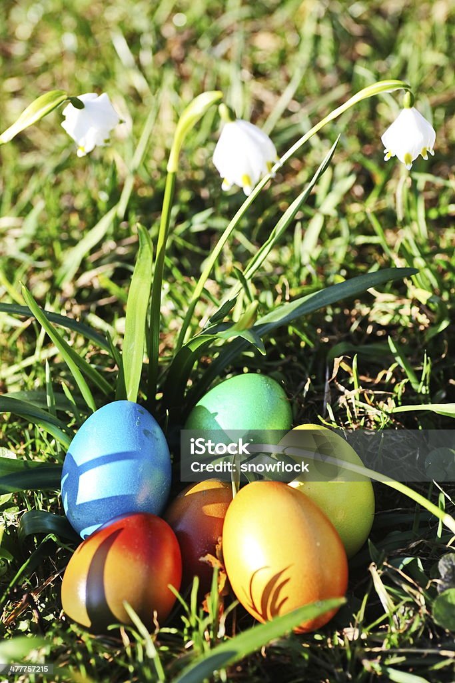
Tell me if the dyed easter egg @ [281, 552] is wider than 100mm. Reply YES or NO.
NO
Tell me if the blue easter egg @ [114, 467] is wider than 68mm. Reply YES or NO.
NO
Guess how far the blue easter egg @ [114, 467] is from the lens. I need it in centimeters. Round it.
41cm.
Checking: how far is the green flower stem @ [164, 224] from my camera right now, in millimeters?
The green flower stem @ [164, 224] sits about 413mm away.
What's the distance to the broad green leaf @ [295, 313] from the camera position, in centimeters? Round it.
It's 46cm away.
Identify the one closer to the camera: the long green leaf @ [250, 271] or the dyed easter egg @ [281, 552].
The dyed easter egg, I think.
